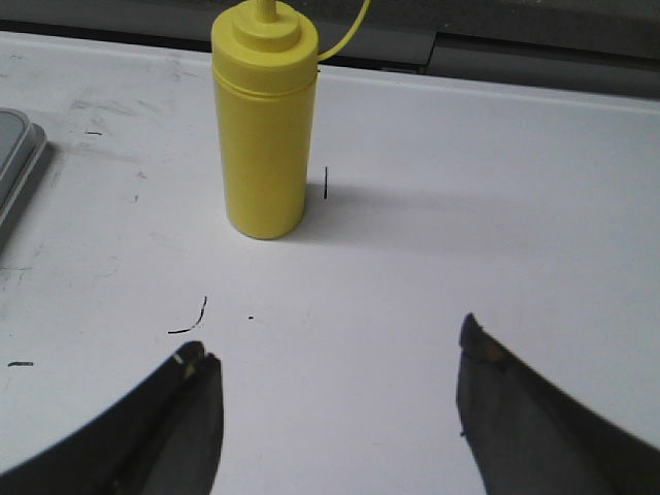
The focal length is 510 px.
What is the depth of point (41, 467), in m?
0.07
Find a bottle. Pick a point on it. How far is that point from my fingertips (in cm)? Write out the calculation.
Where the fingertips would meet: pixel (340, 374), depth ≈ 11.7 cm
Bottle: pixel (264, 41), depth ≈ 27.0 cm
Ahead = object depth − fingertip depth = 27.0 − 11.7 = 15.3 cm
Right of the fingertips ≈ -3.6 cm
Down from the fingertips ≈ -13.4 cm
Straight-line distance = √(ahead² + right² + down²) = √(15.3² + (-3.6)² + (-13.4)²) = 20.7 cm
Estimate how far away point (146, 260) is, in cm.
38.1
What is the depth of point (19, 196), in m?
0.40
